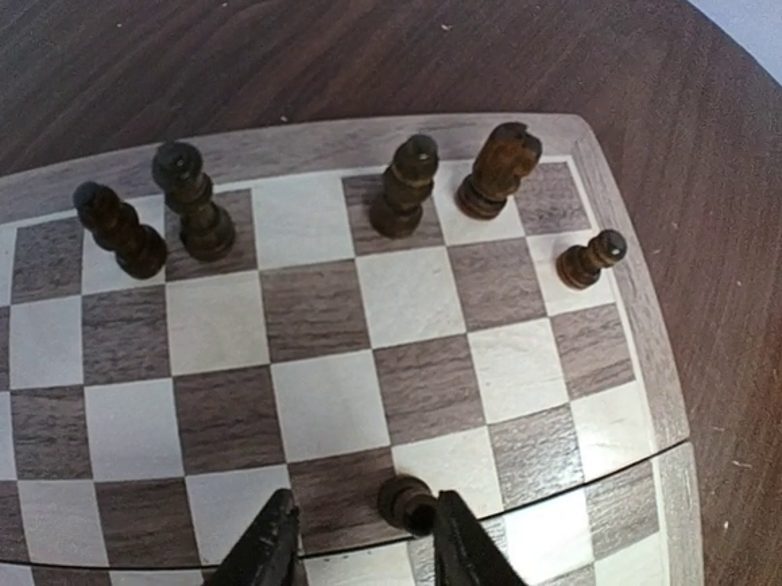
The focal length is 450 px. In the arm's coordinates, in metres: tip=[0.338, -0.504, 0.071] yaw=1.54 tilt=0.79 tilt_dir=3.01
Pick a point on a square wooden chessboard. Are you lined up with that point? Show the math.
Square wooden chessboard: pixel (115, 420)
Spot straight below the gripper: (357, 495)
Gap right in the image ≈ -0.074 m
Gap up in the image ≈ 0.017 m
Image right, in the arm's axes = (cos(yaw), sin(yaw)) = (cos(1.54), sin(1.54)) = (0.031, 1.000)
Image up, in the arm's axes = (-sin(yaw), cos(yaw)) = (-1.000, 0.031)
Move = gap right × image right + gap up × image up = -0.074 × (0.031, 1.000) + 0.017 × (-1.000, 0.031) = (-0.019, -0.073) m
New position = tip + move = (0.338, -0.504) + (-0.019, -0.073) = (0.319, -0.577) m
Distance to move = √((-0.019)² + (-0.073)²) = 0.075 m
Lined up (within 0.02 m)? 0.075 ≥ 0.02, so no
